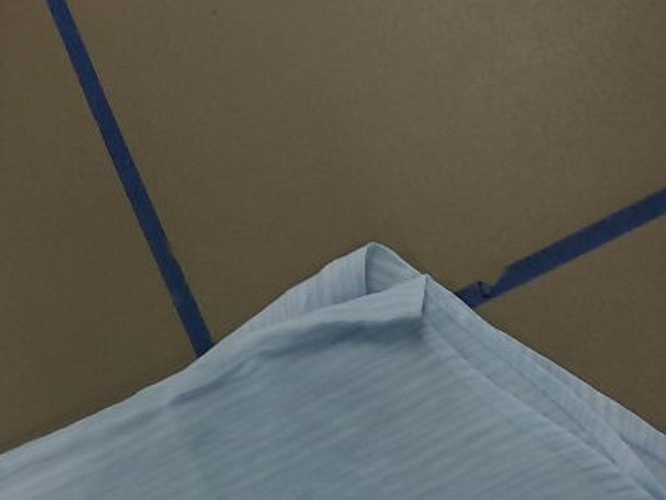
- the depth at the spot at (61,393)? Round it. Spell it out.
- thirty-four centimetres
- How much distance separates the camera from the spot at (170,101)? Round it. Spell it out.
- thirty-seven centimetres
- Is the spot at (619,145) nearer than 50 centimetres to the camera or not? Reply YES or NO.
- YES
